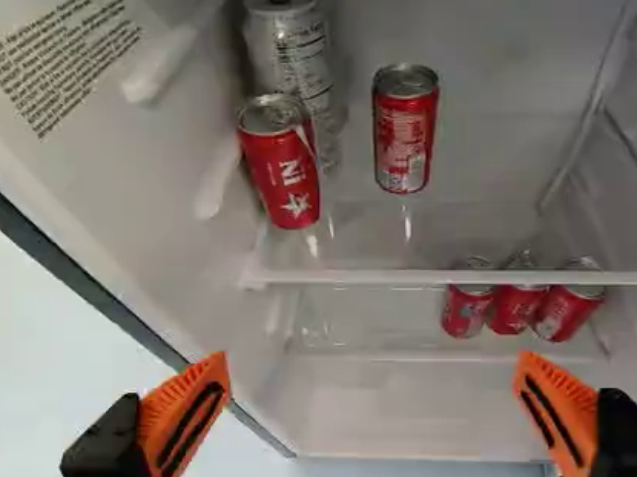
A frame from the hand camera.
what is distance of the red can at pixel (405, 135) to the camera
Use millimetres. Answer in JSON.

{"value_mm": 314}

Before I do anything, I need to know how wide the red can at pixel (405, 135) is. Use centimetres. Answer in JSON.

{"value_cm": 5.3}

